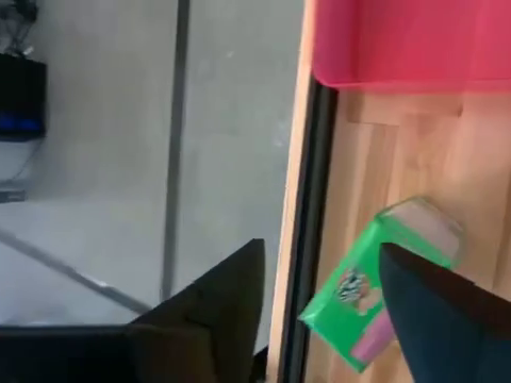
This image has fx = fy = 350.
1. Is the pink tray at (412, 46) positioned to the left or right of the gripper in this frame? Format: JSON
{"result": "right"}
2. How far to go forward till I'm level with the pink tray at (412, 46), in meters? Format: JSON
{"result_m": 0.183}
